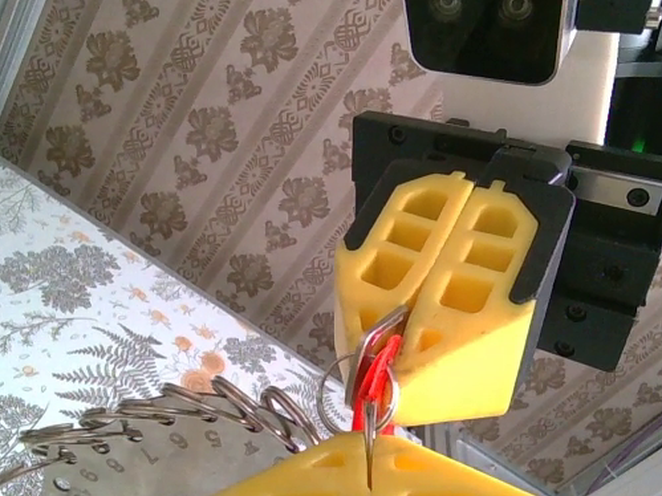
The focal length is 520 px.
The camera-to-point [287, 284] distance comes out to 72.4 centimetres.
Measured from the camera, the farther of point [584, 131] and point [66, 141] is point [66, 141].
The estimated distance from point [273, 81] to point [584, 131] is 51.1 centimetres.
